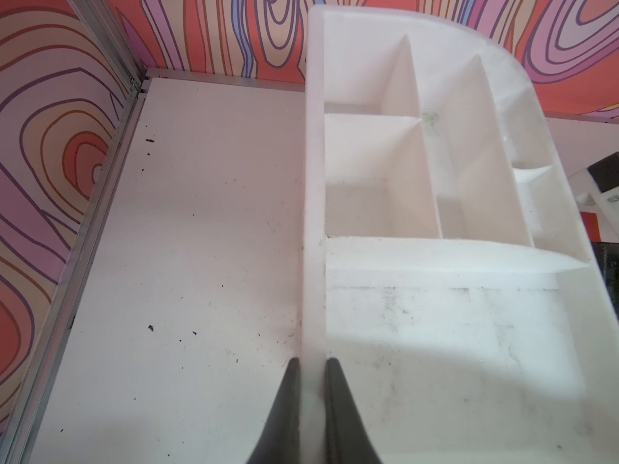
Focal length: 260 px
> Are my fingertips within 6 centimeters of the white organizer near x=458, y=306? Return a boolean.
false
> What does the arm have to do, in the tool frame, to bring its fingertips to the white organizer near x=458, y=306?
8.7 centimeters right, 2.1 centimeters down, 5.6 centimeters forward
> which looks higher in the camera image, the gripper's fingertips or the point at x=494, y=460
the gripper's fingertips
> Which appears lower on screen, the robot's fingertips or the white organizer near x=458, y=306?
the robot's fingertips
